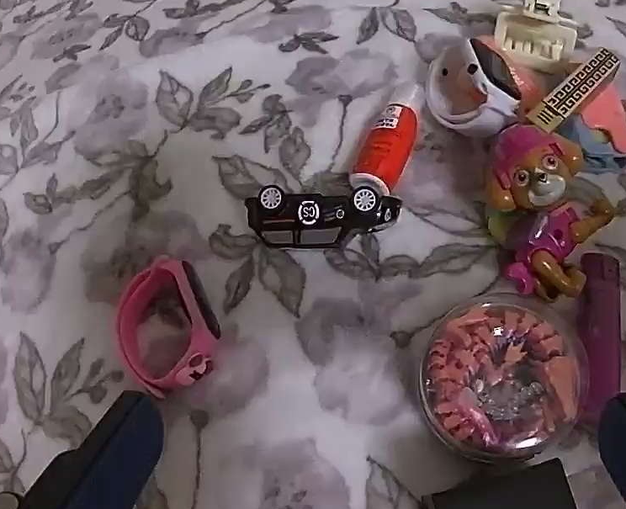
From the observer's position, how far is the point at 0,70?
40.0cm

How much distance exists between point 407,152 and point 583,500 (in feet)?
0.63

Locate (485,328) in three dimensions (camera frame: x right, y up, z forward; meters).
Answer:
(0.070, -0.031, 0.204)

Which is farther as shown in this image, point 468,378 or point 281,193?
point 281,193

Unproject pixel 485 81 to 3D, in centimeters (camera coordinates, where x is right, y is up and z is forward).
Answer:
(8.4, 8.7, 23.7)

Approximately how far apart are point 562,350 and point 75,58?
40.9cm

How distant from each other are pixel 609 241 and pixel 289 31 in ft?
0.80

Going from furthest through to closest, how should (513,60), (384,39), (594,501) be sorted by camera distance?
(384,39) > (513,60) > (594,501)

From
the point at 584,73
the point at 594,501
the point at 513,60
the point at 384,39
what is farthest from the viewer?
the point at 384,39

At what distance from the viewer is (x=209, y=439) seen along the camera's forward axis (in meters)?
0.23

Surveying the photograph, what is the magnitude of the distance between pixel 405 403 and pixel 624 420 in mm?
134

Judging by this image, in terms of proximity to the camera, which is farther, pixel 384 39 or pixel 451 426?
pixel 384 39

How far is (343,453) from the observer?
21.3 cm

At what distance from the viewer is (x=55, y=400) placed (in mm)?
246

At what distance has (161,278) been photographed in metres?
0.26

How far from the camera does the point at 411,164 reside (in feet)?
0.90

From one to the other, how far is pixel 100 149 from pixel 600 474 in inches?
13.39

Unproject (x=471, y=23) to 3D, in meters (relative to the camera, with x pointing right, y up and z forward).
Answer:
(0.105, 0.158, 0.317)

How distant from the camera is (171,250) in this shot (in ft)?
0.90

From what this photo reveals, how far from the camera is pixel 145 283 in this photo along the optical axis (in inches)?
9.92

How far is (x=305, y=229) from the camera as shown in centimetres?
23.9

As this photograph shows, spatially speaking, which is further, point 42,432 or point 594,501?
point 42,432

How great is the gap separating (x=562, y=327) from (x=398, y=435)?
0.08 m
